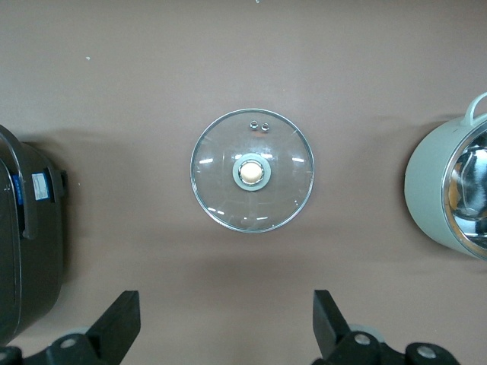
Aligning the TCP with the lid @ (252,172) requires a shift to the right.
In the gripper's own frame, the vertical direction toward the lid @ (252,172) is up.
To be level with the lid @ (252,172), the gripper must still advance 37.2 centimeters.
